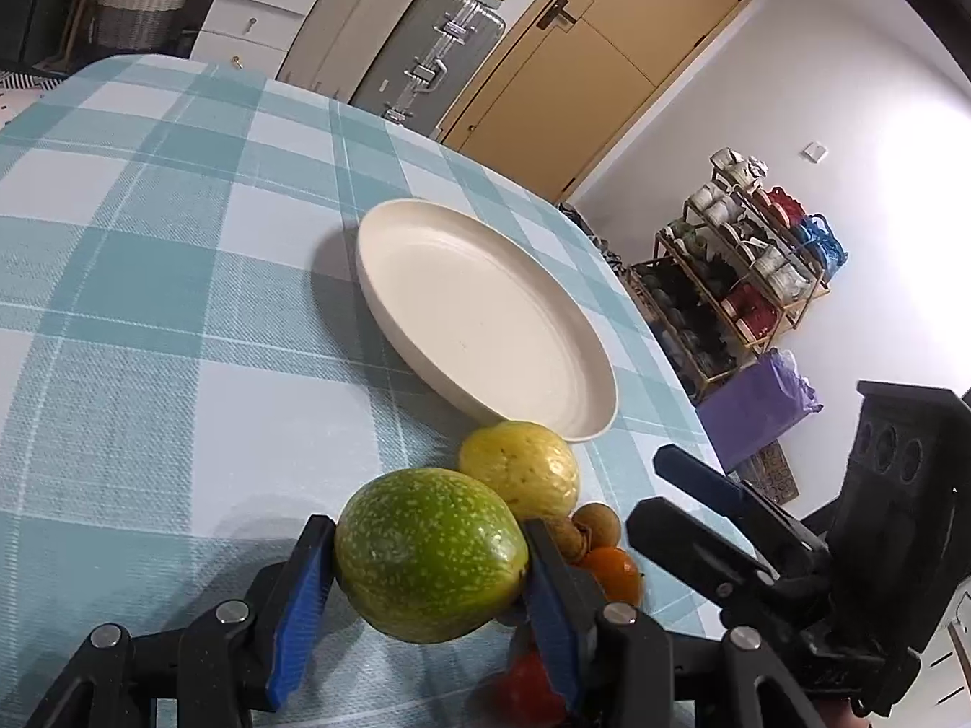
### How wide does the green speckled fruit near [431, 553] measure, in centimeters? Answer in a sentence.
To grasp the green speckled fruit near [431, 553], the gripper must open about 4.6 centimeters.

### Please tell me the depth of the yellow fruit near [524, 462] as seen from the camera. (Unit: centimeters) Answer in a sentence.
The distance from the camera to the yellow fruit near [524, 462] is 18.0 centimeters.

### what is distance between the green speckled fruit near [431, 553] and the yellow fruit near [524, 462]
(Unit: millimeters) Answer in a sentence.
Between the green speckled fruit near [431, 553] and the yellow fruit near [524, 462], the distance is 94 millimeters.

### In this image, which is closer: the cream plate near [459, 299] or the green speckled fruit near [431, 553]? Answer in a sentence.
Weighing the cream plate near [459, 299] against the green speckled fruit near [431, 553] for camera distance, the nearer is the green speckled fruit.

